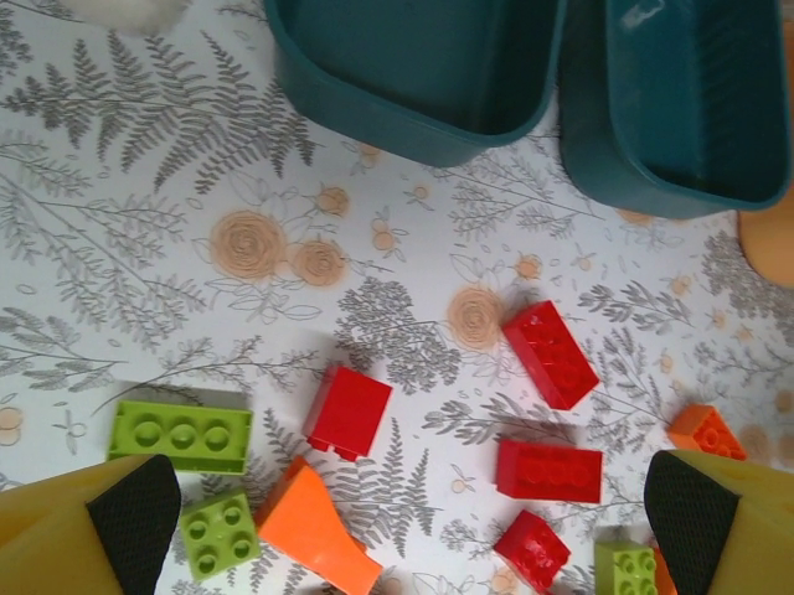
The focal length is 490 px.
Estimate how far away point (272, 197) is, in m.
0.280
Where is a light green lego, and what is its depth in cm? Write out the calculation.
Position in the image: (624, 563)
Endpoints: (596, 569), (656, 567)
Apparent size = sqrt((656 - 596)**2 + (569 - 567)**2) = 60 px
Actual size ~ 3.7 cm
Distance = focal length * actual size / apparent size = 490 * 3.7 / 60 = 30.2 cm
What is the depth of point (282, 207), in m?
0.281
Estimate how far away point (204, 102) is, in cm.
27.5
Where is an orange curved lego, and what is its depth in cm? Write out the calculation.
Position in the image: (299, 521)
Endpoints: (271, 490), (381, 569)
Apparent size = sqrt((381 - 271)**2 + (569 - 490)**2) = 135 px
Actual size ~ 6.7 cm
Distance = focal length * actual size / apparent size = 490 * 6.7 / 135 = 24.3 cm
